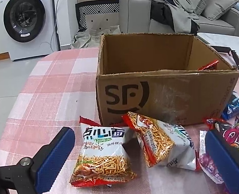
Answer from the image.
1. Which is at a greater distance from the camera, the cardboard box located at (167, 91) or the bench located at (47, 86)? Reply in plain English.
The bench is more distant.
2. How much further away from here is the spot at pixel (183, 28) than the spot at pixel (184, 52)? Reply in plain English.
897 mm behind.
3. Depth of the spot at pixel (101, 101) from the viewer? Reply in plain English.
Maybe 251 mm.
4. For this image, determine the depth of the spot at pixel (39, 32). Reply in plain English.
About 1694 mm from the camera.
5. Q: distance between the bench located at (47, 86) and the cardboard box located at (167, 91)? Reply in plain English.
Estimated: 378 mm.
